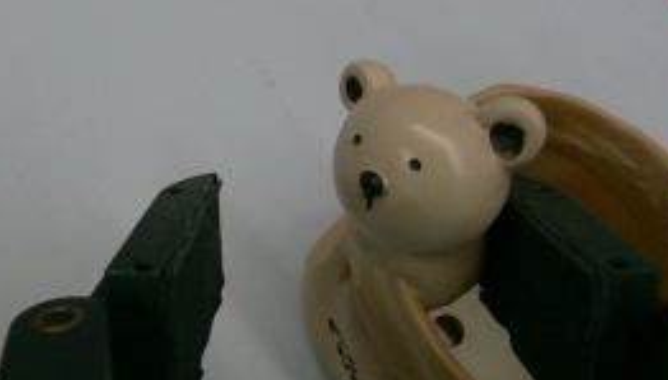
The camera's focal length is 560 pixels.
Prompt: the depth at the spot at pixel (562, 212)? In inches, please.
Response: Approximately 3.3 in

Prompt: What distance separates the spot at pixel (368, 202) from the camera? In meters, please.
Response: Approximately 0.079 m

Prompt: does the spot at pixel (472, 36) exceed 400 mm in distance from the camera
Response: No

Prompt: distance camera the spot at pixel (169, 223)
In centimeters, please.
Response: Approximately 8.4 cm

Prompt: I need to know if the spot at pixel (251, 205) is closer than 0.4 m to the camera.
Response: Yes

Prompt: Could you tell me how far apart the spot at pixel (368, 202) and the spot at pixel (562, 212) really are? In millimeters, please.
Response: Approximately 30 mm

